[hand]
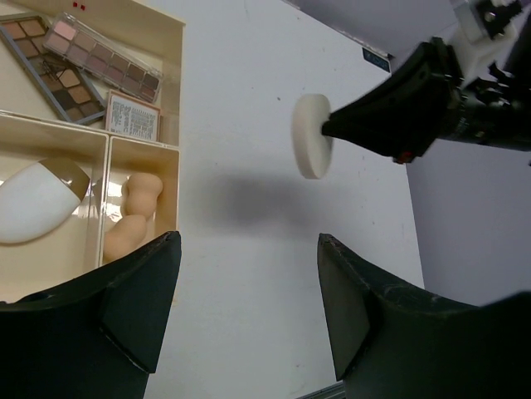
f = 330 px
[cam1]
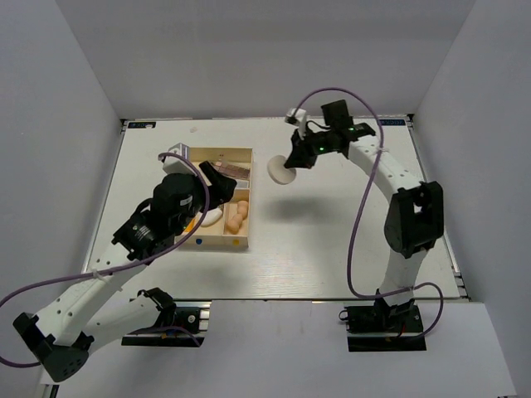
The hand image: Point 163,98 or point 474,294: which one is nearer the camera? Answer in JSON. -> {"value": "point 163,98"}
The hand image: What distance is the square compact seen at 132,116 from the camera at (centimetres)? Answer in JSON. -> {"value_cm": 38.8}
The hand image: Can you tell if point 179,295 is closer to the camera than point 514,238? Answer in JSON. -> {"value": true}
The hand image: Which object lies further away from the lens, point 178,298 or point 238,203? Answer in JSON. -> {"value": "point 238,203"}
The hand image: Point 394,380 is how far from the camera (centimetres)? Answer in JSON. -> {"value_cm": 6.8}
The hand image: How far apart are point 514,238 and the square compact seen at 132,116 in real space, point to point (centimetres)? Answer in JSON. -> {"value_cm": 73.6}
